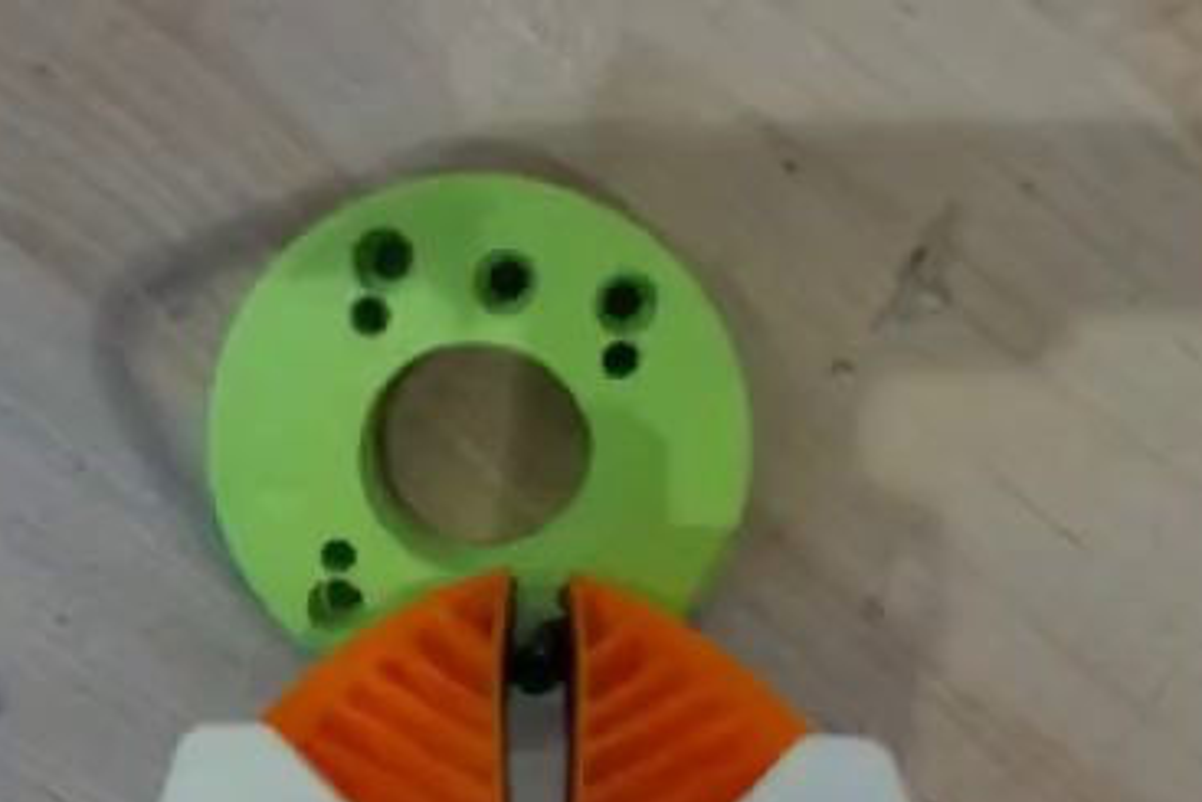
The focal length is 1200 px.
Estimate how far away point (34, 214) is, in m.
0.205
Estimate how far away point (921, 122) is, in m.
0.203
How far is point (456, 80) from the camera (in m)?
0.200
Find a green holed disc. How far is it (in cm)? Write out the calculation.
Location: (460, 260)
Endpoints: (211, 428), (743, 376)
Size in the image = √((743 − 211)² + (428 − 376)²) = 535 px
Real size ≈ 8.8 cm
Depth = focal length × real size ÷ size in the image = 1200 × 8.8 ÷ 535 = 19.7 cm
